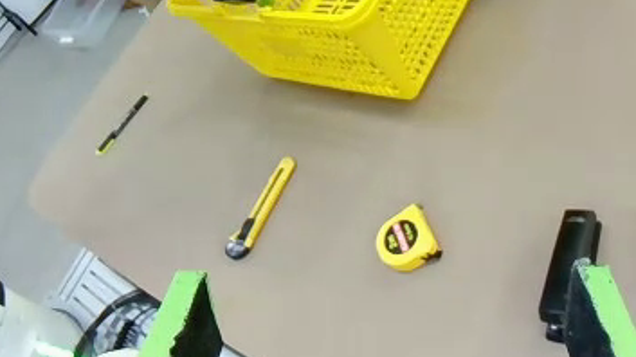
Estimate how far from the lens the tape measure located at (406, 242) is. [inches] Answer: 26
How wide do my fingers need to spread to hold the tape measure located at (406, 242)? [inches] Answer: 2
